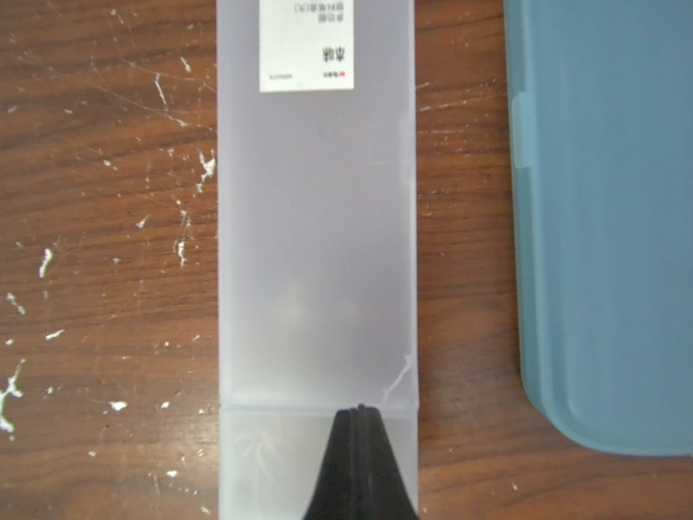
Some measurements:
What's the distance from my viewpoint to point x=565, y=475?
Seen from the camera, point x=565, y=475 lies at a depth of 0.115 m.
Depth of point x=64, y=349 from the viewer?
As far as I can tell, point x=64, y=349 is 0.134 m from the camera.
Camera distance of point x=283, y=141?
Seen from the camera, point x=283, y=141 lies at a depth of 0.113 m.
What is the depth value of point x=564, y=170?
The distance from the camera to point x=564, y=170 is 0.112 m.
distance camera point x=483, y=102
The distance between the lens and point x=483, y=102 is 0.122 m.
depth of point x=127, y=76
The distance from the camera to point x=127, y=76 is 0.136 m.
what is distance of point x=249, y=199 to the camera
In camera coordinates, point x=249, y=199 has a depth of 0.114 m.
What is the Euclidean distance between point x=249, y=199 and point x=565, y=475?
Between point x=249, y=199 and point x=565, y=475, the distance is 0.160 m.
